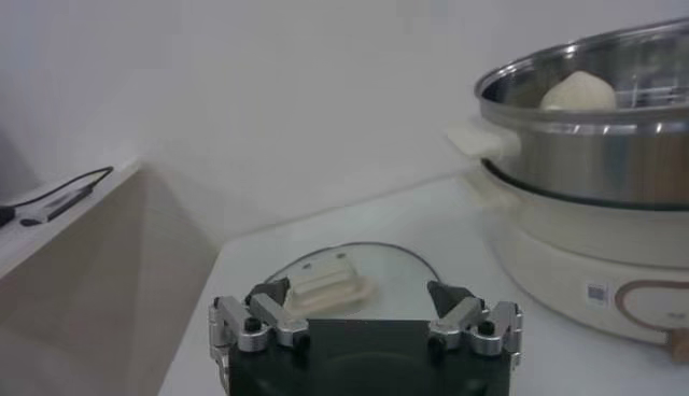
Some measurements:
Looking at this photo, what's the depth of the cover at column 392, row 269? A rough figure will do. Answer in a sentence.
Answer:
The depth is 49 cm.
Which is farther out, pixel column 603, row 94 or pixel column 461, row 362? Answer in a sentence.
Answer:
Pixel column 603, row 94 is the more distant one.
Can you tell if pixel column 566, row 330 is closer to the camera than pixel column 144, row 323?
Answer:
yes
